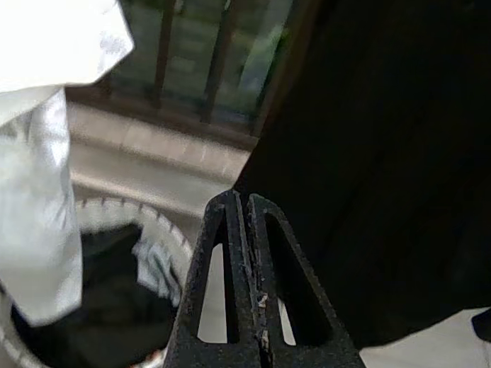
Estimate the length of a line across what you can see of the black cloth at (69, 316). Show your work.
Actual size ≈ 23.4 cm
Edge pixels: (20, 337), (142, 285)
Apparent size = √((142 − 20)² + (337 − 285)²) = 133 px
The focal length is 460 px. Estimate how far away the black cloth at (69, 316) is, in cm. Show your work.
Distance = focal length × actual size / apparent size = 460 × 23.4 / 133 = 80.9 cm
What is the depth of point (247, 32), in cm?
95.4
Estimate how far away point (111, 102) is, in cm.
111.0
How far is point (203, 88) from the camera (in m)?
1.099
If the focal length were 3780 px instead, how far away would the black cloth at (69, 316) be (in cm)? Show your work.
Distance = focal length × actual size / apparent size = 3780 × 23.4 / 133 = 665.1 cm
